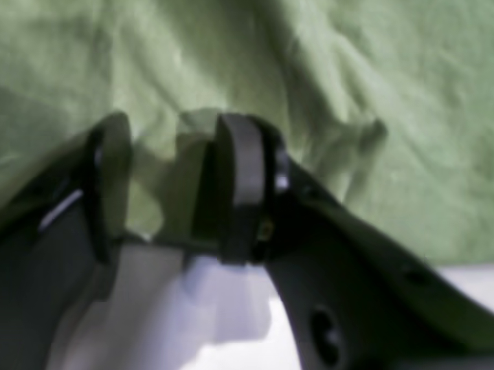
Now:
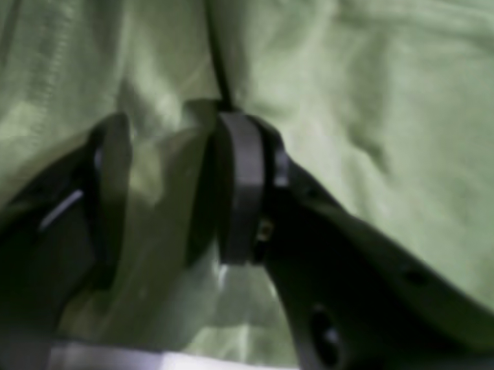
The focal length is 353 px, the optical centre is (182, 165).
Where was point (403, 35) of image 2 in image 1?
out of view
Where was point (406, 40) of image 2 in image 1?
out of view
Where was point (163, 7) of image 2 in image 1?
out of view
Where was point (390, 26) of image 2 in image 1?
out of view
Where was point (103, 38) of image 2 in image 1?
out of view
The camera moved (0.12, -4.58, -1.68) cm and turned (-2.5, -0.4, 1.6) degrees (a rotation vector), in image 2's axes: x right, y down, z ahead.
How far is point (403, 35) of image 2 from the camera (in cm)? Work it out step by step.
In image 1: out of view, so can't triangulate
Depth ≈ 12.7 cm
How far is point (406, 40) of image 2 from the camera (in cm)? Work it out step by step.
In image 1: out of view, so can't triangulate
Depth ≈ 12.7 cm
